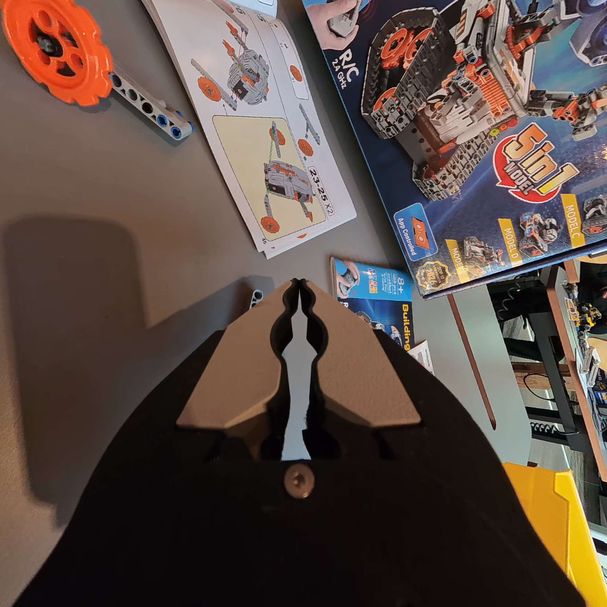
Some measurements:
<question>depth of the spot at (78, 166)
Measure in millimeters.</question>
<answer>126</answer>
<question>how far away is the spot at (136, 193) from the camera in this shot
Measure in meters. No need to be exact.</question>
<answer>0.14</answer>
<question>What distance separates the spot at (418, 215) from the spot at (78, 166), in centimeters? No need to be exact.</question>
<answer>25</answer>
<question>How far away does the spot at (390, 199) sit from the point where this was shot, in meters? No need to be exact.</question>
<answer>0.25</answer>
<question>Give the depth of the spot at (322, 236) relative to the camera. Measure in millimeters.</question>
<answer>228</answer>
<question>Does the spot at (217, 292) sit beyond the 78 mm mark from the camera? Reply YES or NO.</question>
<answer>YES.</answer>
